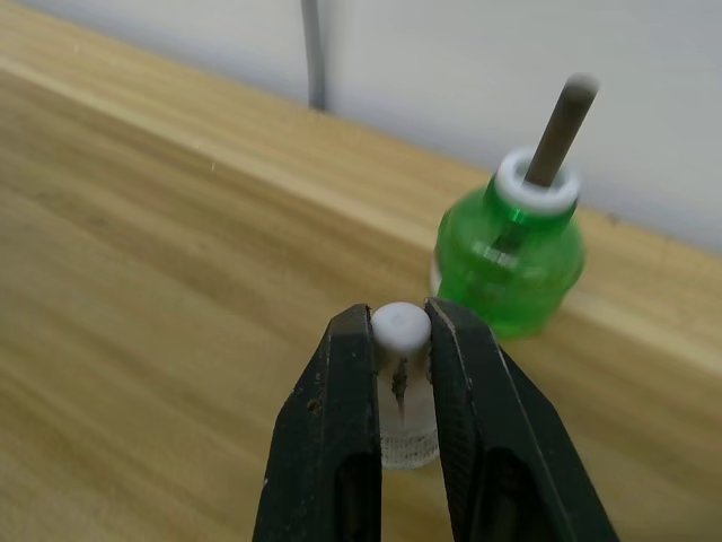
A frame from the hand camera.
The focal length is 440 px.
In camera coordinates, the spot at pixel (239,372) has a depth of 6.0 inches.
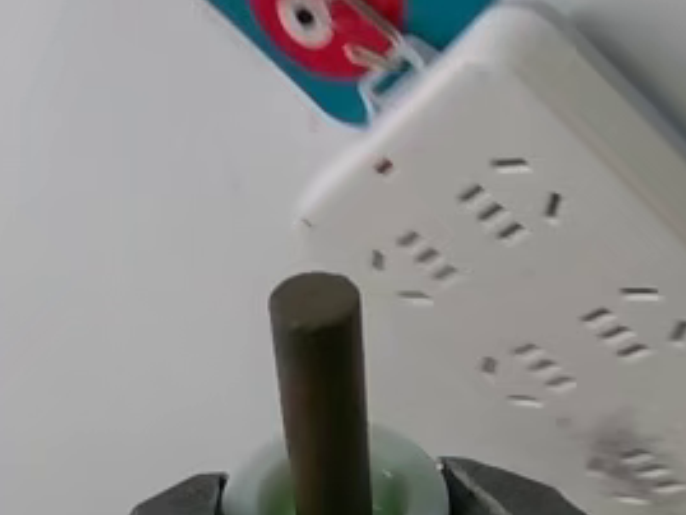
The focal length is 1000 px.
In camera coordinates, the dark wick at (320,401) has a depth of 3.2 inches.
